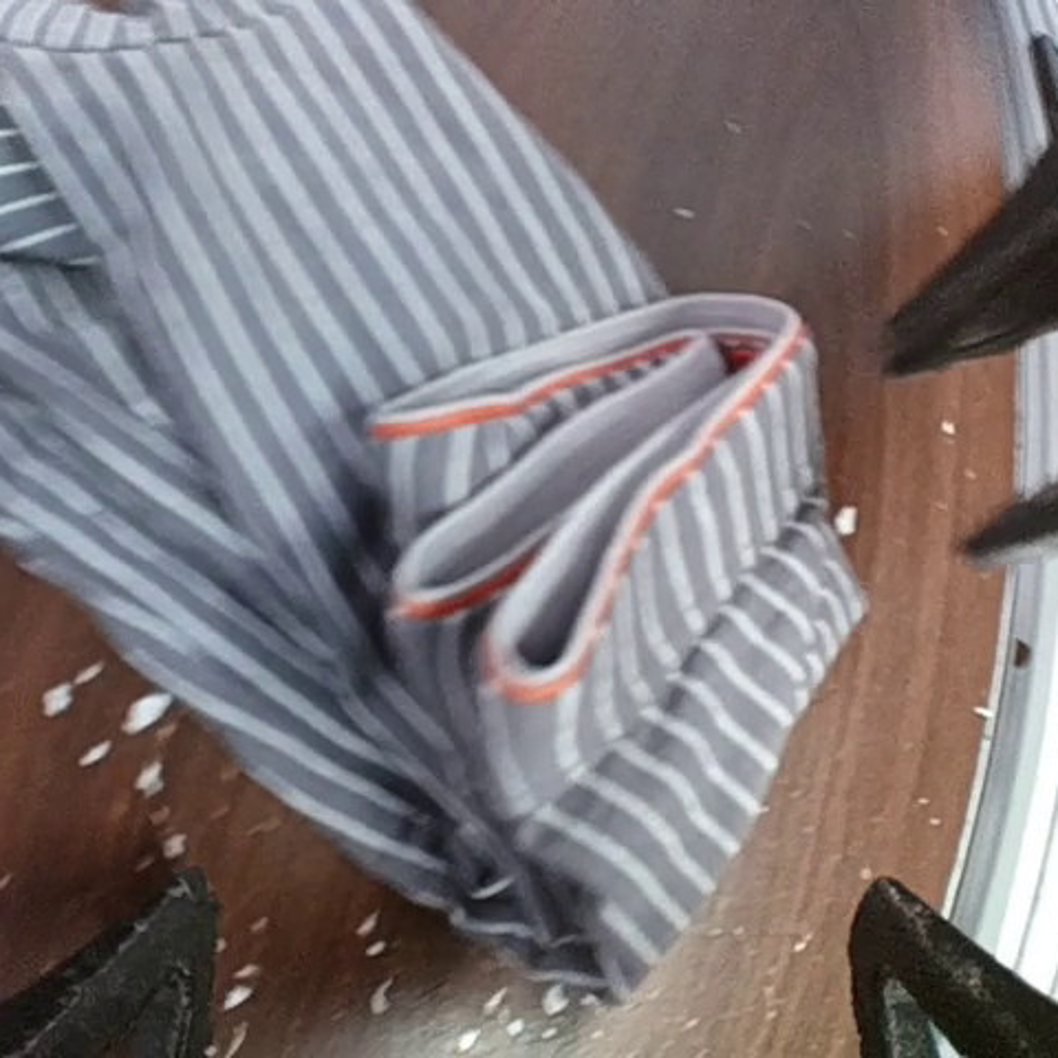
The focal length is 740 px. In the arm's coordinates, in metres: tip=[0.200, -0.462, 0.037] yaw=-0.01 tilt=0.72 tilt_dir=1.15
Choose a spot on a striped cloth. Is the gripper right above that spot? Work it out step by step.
Striped cloth: at (298, 369)
Where the gripper would land: (528, 923)
Offset right in the picture ≈ -0.036 m
Offset up in the picture ≈ 0.077 m
Picture right, in the arm's axes = (cos(yaw), sin(yaw)) = (cos(-0.01), sin(-0.01)) = (1.000, -0.010)
Picture up, in the arm's axes = (-sin(yaw), cos(yaw)) = (0.010, 1.000)
Move = offset right × picture right + offset up × picture up = -0.036 × (1.000, -0.010) + 0.077 × (0.010, 1.000) = (-0.035, 0.077) m
New position = tip + move = (0.200, -0.462) + (-0.035, 0.077) = (0.165, -0.385) m
Length of the move = √((-0.035)² + 0.077²) = 0.085 m
Lined up (within 0.02 m)? 0.085 ≥ 0.02, so no
